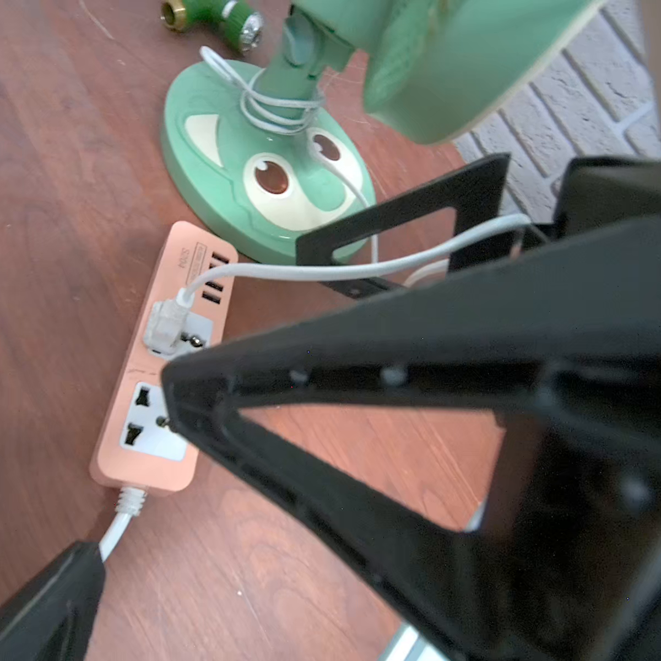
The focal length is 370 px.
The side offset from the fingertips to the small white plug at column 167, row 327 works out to 6.5 centimeters to the left.
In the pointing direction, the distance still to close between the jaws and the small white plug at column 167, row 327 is 13.2 centimeters.
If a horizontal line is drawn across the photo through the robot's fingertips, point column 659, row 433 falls above it.
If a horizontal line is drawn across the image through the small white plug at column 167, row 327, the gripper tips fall below it.
